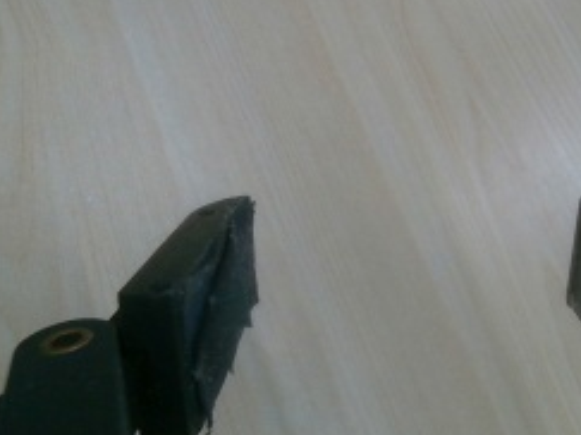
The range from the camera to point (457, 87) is two hundred forty-five millimetres.
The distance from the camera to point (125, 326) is seventy-two millimetres.
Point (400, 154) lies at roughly two hundred twenty-one millimetres from the camera.
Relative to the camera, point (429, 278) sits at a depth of two hundred four millimetres.
